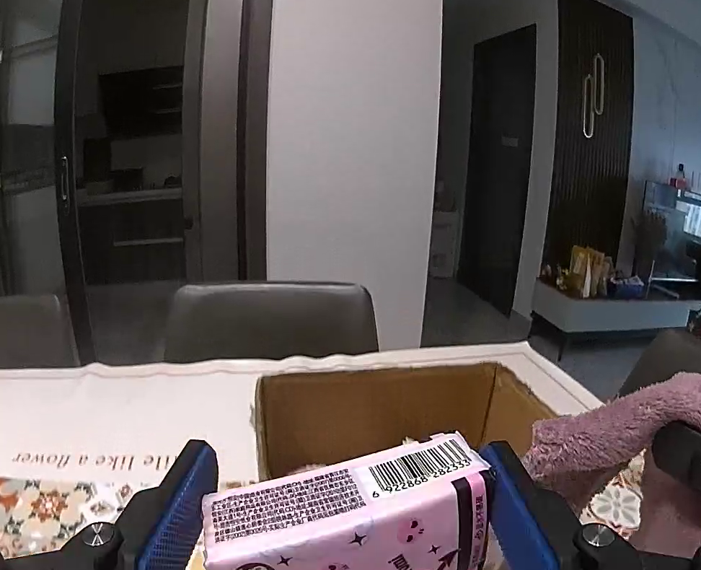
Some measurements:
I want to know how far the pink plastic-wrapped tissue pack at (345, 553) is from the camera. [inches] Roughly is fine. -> 3 inches
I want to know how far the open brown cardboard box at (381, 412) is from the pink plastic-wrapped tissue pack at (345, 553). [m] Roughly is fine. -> 0.32 meters
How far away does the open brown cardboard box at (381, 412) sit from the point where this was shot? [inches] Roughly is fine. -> 16 inches
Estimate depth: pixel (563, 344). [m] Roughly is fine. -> 2.36 meters
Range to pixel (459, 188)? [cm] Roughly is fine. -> 367 centimeters
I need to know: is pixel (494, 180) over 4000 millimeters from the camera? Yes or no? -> no
